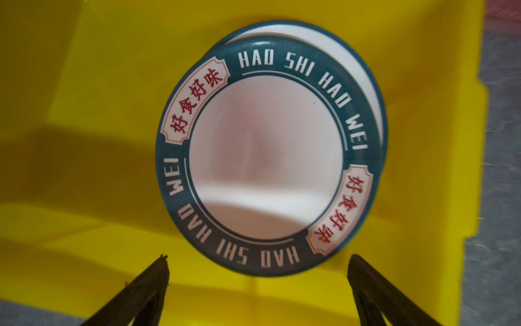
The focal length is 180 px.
(1) If the image were rotated by two quarter turns, would the yellow bin located at [84, 113] sit on the left or right?
Solution: Right
(2) Sliding the yellow bin located at [84, 113] straight sideways out of the frame, which way is the shorter trip, right or left?
Solution: Left
